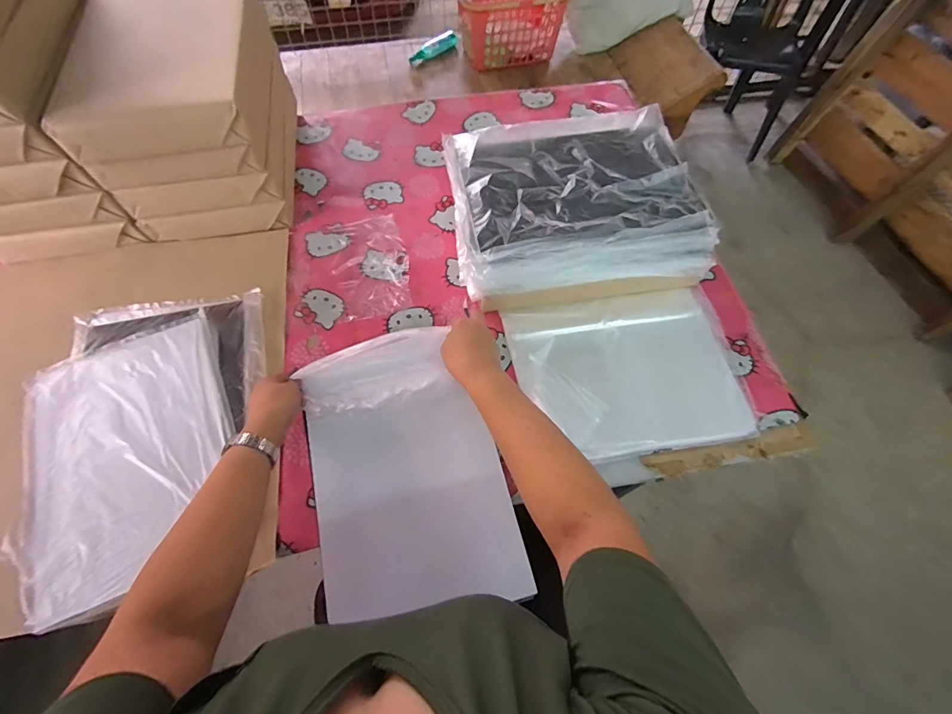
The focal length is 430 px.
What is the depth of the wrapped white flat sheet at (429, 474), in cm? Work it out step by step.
Edge pixels: (392, 332), (433, 604)
True span ≈ 37.8 cm
Span in pixels = √((433 − 392)² + (604 − 332)²) = 275 px
Distance = focal length × true span / span in pixels = 430 × 37.8 / 275 = 59.1 cm
